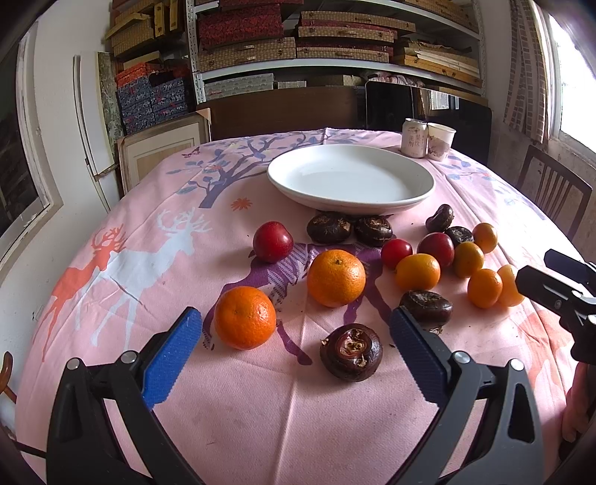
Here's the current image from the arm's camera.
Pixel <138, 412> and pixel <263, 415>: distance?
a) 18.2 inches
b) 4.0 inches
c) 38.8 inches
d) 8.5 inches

b

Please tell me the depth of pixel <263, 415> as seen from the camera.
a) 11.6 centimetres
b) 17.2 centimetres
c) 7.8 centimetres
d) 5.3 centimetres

a

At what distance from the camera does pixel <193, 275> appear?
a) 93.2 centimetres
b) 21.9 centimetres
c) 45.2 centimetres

b

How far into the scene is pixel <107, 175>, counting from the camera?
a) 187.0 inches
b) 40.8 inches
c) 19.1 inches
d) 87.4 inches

b

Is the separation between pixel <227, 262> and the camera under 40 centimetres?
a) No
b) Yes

b

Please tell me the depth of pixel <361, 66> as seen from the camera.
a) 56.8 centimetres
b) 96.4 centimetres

b

